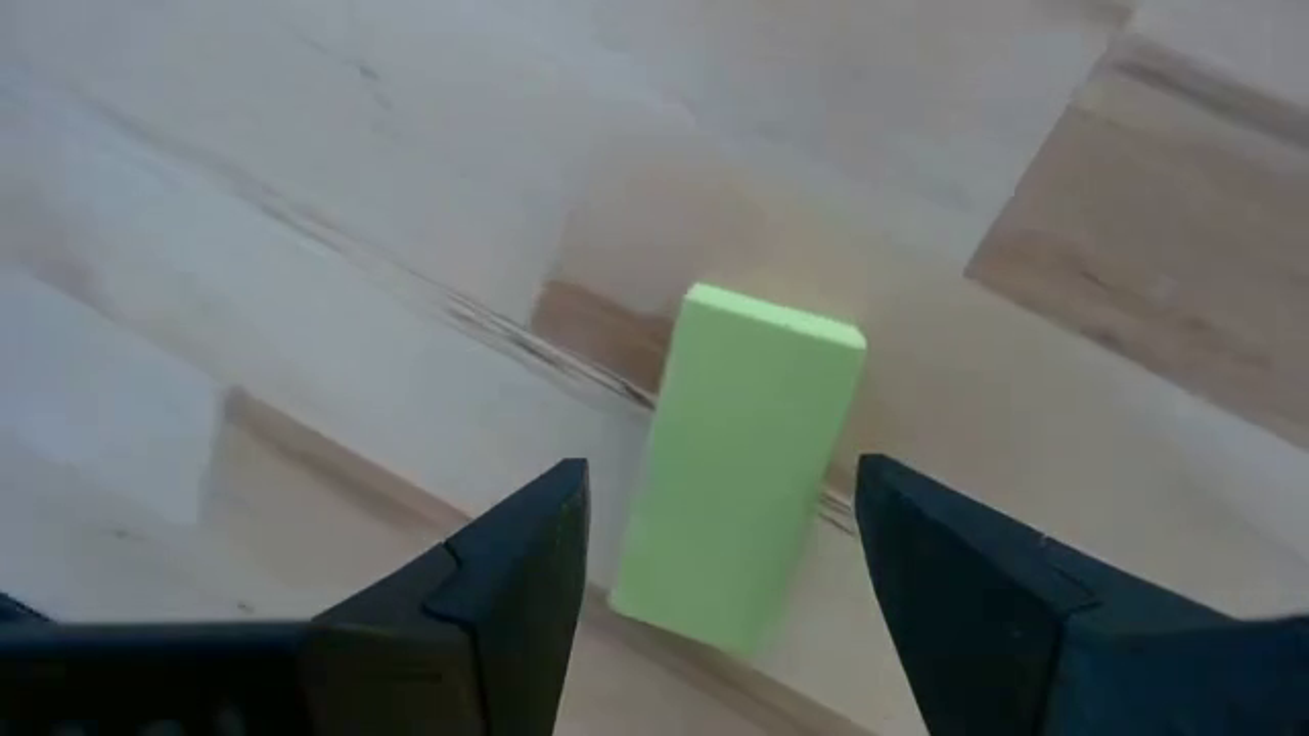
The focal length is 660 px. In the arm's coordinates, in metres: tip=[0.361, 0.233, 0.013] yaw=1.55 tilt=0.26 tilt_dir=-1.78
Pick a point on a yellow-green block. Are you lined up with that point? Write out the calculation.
Yellow-green block: at (765, 358)
Going straight down, the gripper lands at: (733, 478)
Gap right in the picture ~ 0.005 m
Gap up in the picture ~ 0.020 m
Picture right, in the arm's axes = (cos(yaw), sin(yaw)) = (cos(1.55), sin(1.55)) = (0.021, 1.000)
Picture up, in the arm's axes = (-sin(yaw), cos(yaw)) = (-1.000, 0.021)
Move = gap right * picture right + gap up * picture up = 0.005 * (0.021, 1.000) + 0.020 * (-1.000, 0.021) = (-0.020, 0.005) m
New position = tip + move = (0.361, 0.233) + (-0.020, 0.005) = (0.341, 0.238) m
Distance to move = sqrt((-0.020)**2 + 0.005**2) = 0.021 m
Lined up (within 0.02 m)? 0.021 >= 0.02, so no
